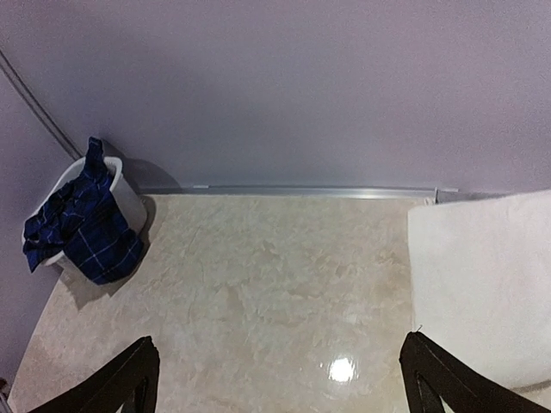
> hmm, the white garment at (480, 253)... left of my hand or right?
right
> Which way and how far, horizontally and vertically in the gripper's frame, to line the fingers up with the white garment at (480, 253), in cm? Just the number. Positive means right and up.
22.6, -7.4
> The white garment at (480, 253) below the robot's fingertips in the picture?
no
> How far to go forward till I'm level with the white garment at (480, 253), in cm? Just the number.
15.9
